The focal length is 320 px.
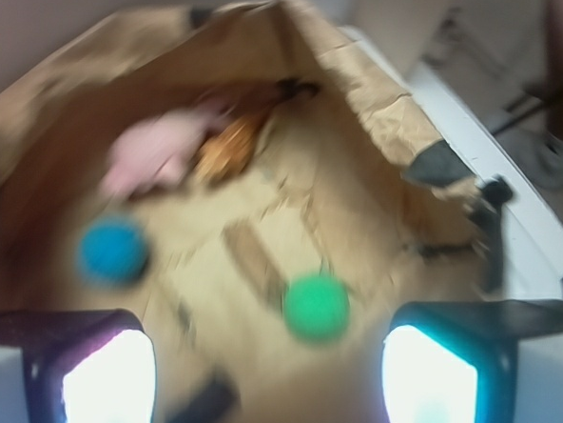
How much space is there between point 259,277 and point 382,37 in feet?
0.735

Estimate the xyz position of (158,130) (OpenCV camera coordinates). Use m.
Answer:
(-0.083, -0.055, 0.208)

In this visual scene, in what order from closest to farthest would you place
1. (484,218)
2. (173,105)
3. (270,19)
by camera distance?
1. (484,218)
2. (270,19)
3. (173,105)

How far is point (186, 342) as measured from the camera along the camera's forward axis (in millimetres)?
199

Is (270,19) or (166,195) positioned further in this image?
(166,195)

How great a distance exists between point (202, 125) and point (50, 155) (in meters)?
0.101

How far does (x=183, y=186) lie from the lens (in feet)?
0.767

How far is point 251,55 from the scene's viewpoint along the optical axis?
185mm

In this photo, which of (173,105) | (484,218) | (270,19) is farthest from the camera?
(173,105)

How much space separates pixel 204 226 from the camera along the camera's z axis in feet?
0.739

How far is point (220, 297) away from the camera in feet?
0.689

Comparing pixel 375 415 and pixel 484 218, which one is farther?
pixel 375 415

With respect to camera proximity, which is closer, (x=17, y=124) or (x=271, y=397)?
(x=17, y=124)

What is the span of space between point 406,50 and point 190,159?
19.1 cm

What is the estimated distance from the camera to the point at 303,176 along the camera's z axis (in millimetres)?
239

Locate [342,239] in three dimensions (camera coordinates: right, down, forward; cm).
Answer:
(4.4, 2.0, 22.6)

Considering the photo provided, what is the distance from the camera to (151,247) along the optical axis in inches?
8.58

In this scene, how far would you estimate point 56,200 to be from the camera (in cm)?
20.8

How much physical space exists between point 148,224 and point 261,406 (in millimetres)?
145

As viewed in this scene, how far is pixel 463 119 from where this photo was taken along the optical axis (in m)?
0.269

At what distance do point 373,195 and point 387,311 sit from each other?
82 mm

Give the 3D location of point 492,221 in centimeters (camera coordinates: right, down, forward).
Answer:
(7.6, 0.3, 11.3)

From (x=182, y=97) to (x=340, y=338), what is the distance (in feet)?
0.636
